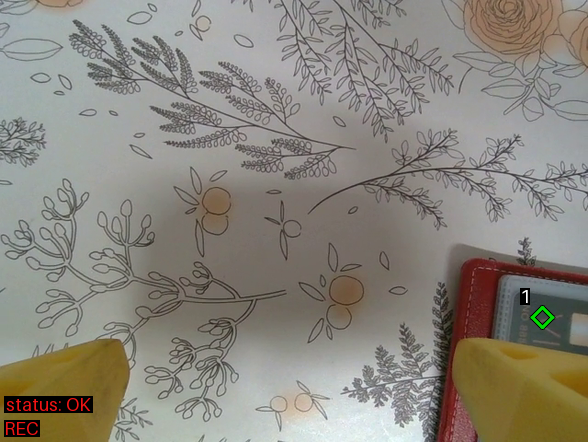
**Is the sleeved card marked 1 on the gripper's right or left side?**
right

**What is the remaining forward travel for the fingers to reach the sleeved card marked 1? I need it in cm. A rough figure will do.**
3

